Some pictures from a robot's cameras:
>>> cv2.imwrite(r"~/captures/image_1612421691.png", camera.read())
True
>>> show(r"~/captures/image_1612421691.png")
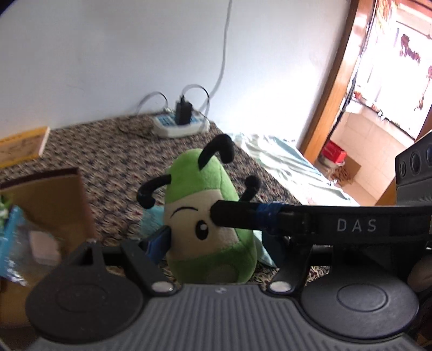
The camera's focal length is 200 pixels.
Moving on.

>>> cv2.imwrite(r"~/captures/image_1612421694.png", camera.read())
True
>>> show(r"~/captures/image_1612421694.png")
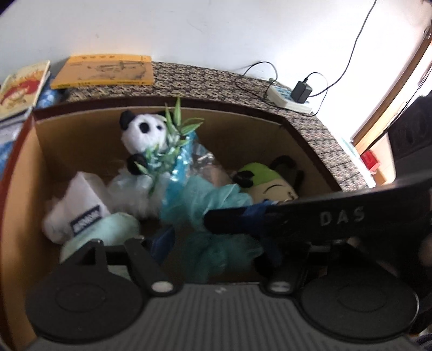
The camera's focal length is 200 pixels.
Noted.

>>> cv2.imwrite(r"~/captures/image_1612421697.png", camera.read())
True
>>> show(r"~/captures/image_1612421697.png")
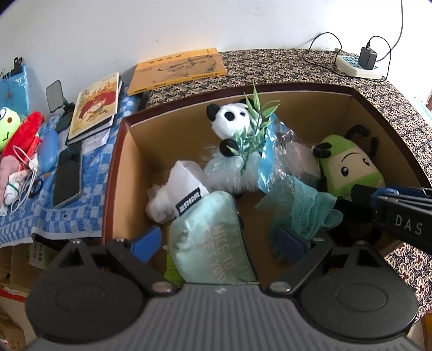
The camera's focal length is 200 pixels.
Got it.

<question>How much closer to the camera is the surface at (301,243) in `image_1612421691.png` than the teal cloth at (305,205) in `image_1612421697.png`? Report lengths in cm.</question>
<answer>7.4</answer>
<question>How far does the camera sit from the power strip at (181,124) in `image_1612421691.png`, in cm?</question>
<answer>56.4</answer>
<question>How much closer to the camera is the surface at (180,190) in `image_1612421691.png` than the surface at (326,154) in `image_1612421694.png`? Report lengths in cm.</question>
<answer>35.9</answer>
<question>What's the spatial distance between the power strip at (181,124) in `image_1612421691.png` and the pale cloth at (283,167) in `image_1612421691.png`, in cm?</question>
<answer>46.7</answer>
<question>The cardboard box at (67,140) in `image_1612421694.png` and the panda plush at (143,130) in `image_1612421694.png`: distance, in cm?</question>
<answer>8.9</answer>
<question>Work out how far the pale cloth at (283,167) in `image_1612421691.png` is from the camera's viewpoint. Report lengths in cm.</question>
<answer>81.6</answer>
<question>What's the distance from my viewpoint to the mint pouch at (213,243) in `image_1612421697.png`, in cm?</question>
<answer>17.7</answer>
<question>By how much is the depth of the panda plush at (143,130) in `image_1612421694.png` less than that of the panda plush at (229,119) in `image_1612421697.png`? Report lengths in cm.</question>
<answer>3.9</answer>
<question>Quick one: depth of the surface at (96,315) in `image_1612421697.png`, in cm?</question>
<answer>3.9</answer>
